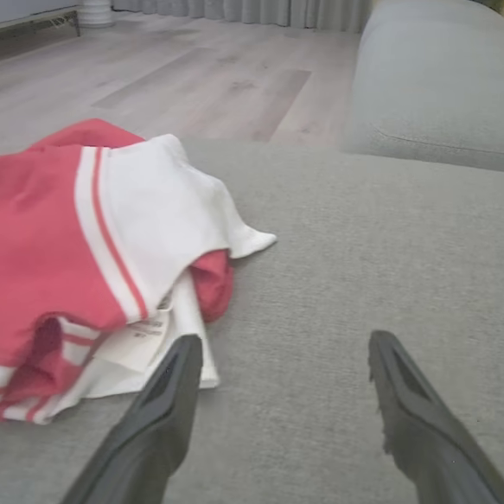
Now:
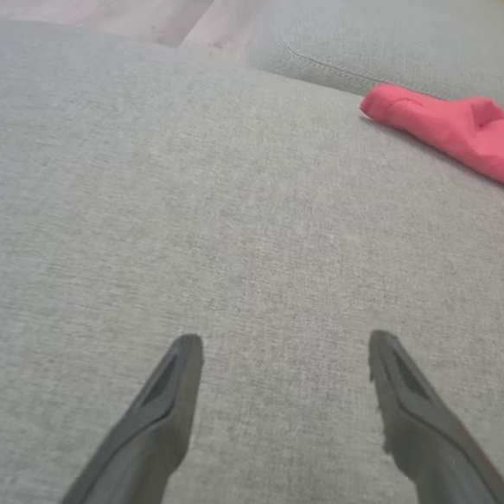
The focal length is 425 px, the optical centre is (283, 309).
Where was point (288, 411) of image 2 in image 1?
[427, 379]
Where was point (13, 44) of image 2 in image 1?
[191, 157]
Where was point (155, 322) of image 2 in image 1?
[330, 327]
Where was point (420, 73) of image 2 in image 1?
[498, 137]
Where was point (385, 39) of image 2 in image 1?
[462, 113]
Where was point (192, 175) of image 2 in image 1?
[334, 235]
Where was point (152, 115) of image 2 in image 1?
[298, 197]
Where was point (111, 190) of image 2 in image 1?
[284, 248]
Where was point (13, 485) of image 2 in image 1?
[265, 415]
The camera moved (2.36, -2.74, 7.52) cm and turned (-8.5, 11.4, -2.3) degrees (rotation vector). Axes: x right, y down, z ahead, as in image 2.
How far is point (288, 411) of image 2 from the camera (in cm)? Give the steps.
Match in image 1: (427, 379)
Lens distortion: small
Without the rotation = (427, 379) rotated by (8.5, -11.4, 2.3) degrees = (335, 317)
Disparity in y = 317 - 411 = -94 px
Pixels from centre = 317 - 309 = 8 px
Depth = (focal length * move down - pixels from centre * move ahead) / disparity = (425 * (-2.74) - 8 * 7.52) / (-94) = (-1164.5 - 60.16) / (-94) = -1224.66 / (-94) = 13.0 cm
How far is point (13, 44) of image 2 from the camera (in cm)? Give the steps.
Match in image 1: (191, 157)
Lens distortion: too large to triangulate
Depth by eye ≈ 26.6 cm
